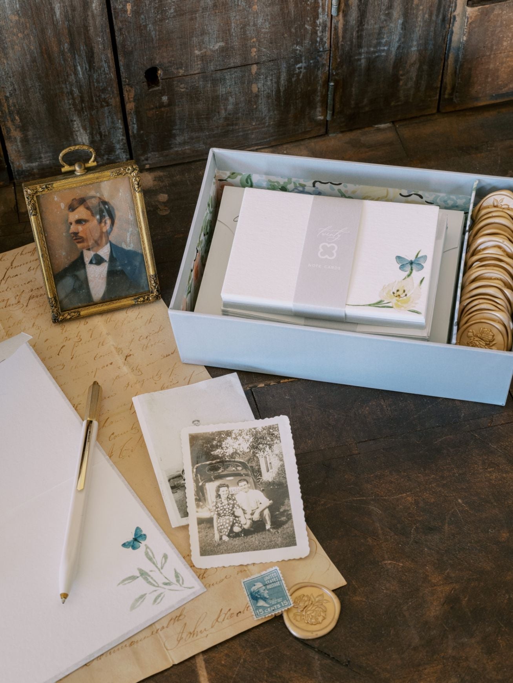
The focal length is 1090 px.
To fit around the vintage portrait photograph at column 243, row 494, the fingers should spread 6.8 cm.
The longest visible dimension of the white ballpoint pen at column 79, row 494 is 13.3 cm.
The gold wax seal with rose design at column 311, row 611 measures 3.2 cm across.
